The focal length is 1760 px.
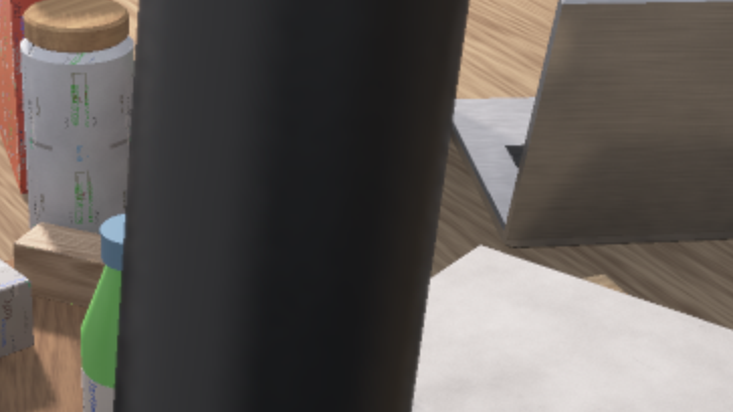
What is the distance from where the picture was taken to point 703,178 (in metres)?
1.06

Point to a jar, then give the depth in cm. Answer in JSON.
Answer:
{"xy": [77, 110], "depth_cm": 100.0}

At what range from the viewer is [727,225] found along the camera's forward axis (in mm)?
1100

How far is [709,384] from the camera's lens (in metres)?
0.76

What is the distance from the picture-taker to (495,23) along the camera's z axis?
146.2 centimetres

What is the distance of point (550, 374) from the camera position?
76.3cm

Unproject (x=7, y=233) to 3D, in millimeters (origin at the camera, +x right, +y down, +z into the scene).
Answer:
(-221, 17, 1084)

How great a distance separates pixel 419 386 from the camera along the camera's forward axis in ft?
2.46

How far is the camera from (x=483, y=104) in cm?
126.9

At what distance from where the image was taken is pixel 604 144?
3.366 feet
